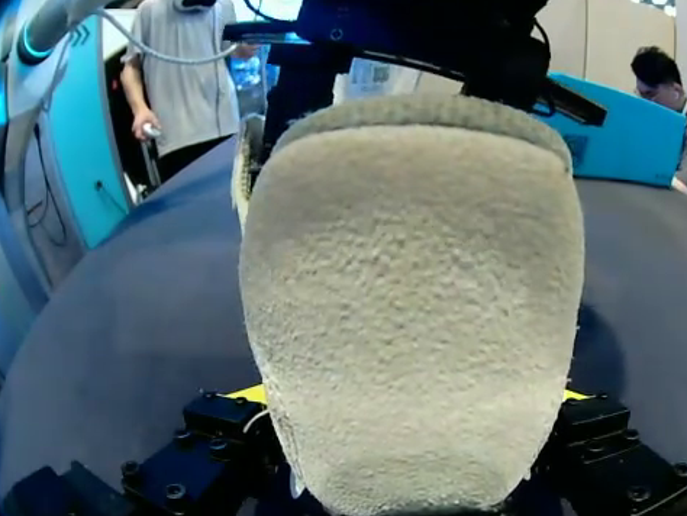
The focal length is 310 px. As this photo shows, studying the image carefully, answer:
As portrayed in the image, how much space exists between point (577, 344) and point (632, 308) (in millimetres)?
65

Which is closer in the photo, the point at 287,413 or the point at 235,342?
the point at 287,413

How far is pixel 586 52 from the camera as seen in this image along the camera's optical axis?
135.1 cm

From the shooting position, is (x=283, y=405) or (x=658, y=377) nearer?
(x=283, y=405)

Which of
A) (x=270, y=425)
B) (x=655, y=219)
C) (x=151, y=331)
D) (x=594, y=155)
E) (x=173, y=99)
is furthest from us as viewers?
(x=173, y=99)

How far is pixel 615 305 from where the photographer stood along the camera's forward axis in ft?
0.454

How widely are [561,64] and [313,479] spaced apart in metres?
2.556

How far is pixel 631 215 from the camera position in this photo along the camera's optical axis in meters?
0.226

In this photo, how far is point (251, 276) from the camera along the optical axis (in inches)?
2.43

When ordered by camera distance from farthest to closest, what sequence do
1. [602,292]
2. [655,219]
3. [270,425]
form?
[655,219] → [602,292] → [270,425]

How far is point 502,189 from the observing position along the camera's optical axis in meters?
0.045

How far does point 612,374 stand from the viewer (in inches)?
4.04

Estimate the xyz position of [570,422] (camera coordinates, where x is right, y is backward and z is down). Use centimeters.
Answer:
(5.2, -5.0, 4.0)

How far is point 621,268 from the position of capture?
16.3cm

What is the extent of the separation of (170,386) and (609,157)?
53.9cm

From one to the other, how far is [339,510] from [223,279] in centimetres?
19.2

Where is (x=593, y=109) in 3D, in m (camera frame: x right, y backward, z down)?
(0.081, -0.068, -0.053)

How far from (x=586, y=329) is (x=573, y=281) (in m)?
0.131

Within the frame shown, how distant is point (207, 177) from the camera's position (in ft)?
1.585

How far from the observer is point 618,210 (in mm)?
237

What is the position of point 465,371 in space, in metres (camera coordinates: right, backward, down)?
(0.022, -0.051, 0.021)

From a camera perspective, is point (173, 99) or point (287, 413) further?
point (173, 99)

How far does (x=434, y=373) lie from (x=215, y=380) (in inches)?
5.40
